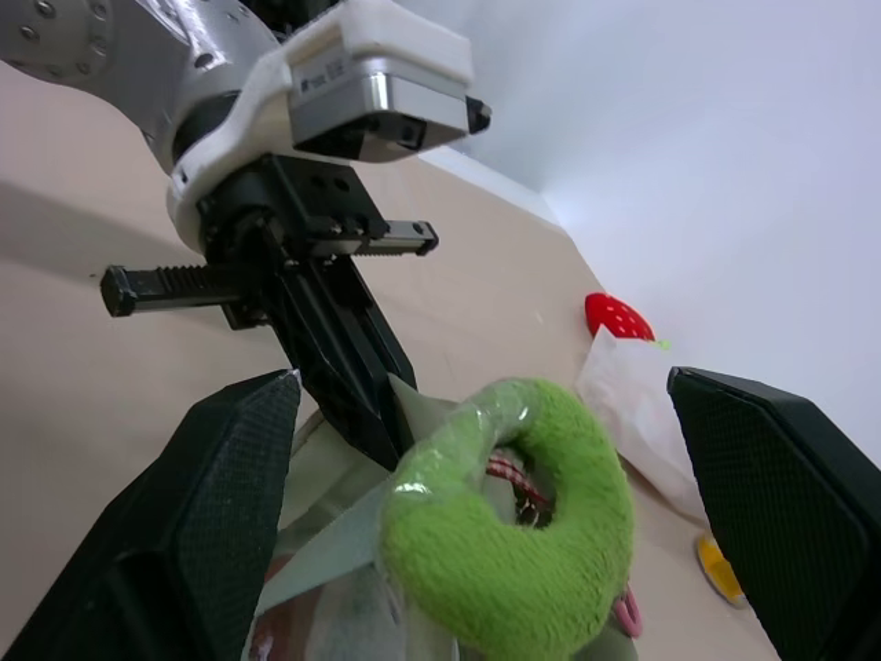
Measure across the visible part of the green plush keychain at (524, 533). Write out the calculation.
Real size: about 5.2 cm
Opposite edges: (432, 434), (605, 620)
Size in pixels = sqrt((605 - 432)^2 + (620 - 434)^2) = 254 px
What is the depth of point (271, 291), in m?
0.175
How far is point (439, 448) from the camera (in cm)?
11.8
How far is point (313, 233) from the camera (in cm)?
16.2
